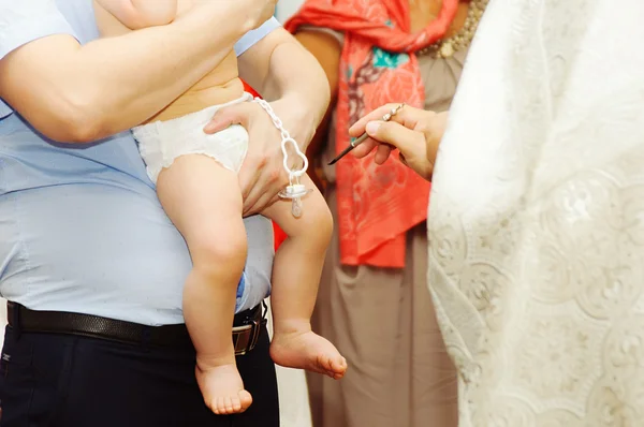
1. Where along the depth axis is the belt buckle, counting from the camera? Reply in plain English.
Measured from the camera, the belt buckle is 1.64 metres away.
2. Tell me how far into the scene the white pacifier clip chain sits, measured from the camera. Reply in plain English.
The distance between the lens and the white pacifier clip chain is 1.61 metres.
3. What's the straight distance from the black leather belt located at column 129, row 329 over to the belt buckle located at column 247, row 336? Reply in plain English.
The 3D distance between the black leather belt located at column 129, row 329 and the belt buckle located at column 247, row 336 comes to 0.20 metres.
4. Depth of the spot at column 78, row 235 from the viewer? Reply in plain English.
Relative to the camera, the spot at column 78, row 235 sits at a depth of 1.47 metres.
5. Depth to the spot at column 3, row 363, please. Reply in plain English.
The spot at column 3, row 363 has a depth from the camera of 1.54 metres.
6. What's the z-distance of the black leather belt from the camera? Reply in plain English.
In this image, the depth of the black leather belt is roughly 1.49 metres.
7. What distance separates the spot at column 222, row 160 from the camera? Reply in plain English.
Measured from the camera, the spot at column 222, row 160 is 1.57 metres away.
